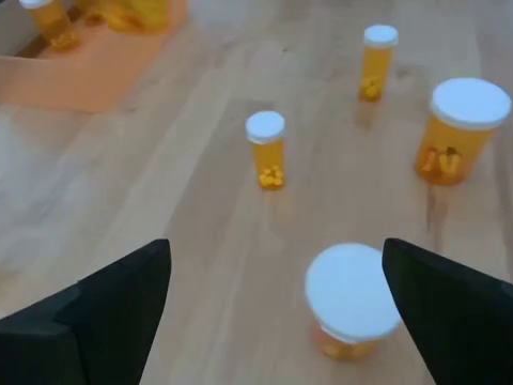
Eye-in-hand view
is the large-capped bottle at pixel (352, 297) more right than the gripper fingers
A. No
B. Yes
B

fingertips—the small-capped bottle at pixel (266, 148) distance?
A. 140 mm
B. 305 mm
A

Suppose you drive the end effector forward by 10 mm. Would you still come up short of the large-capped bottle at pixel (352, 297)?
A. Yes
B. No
A

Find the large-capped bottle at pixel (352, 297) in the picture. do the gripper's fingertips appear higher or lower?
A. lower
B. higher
B

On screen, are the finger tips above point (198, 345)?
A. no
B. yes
B

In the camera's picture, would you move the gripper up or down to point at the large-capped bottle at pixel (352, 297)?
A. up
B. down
B

